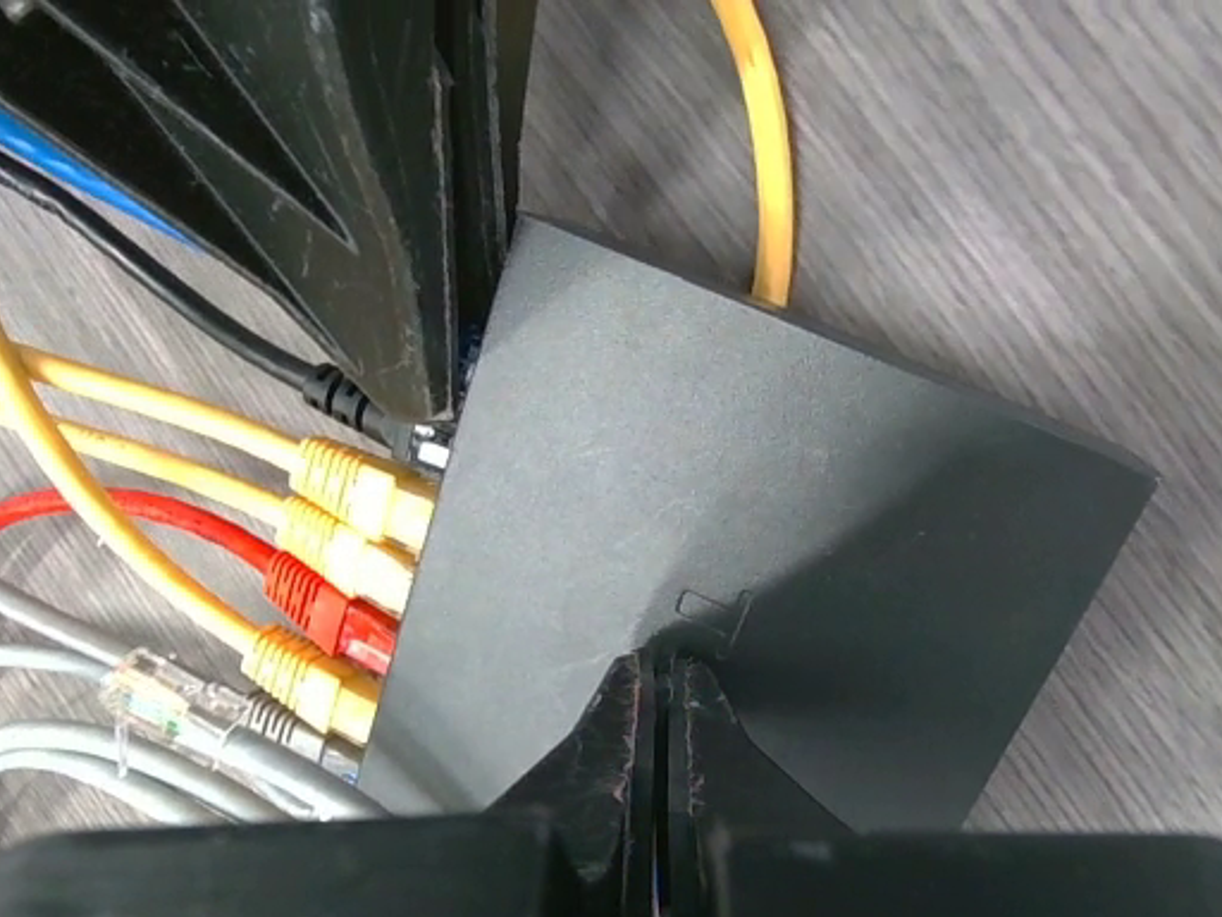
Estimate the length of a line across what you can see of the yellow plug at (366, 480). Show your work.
Actual span ≈ 1.3 cm
Opposite edges: (351, 524), (375, 456)
Apparent span = sqrt((375 - 351)^2 + (524 - 456)^2) = 72 px
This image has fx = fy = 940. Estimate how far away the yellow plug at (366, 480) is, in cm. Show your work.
Distance from the camera = focal length * actual span / apparent span = 940 * 1.3 / 72 = 17.0 cm
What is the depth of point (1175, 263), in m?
0.140
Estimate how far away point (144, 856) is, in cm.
3.4
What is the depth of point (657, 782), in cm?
10.3
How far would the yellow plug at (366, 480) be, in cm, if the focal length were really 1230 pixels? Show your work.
Distance from the camera = focal length * actual span / apparent span = 1230 * 1.3 / 72 = 22.2 cm
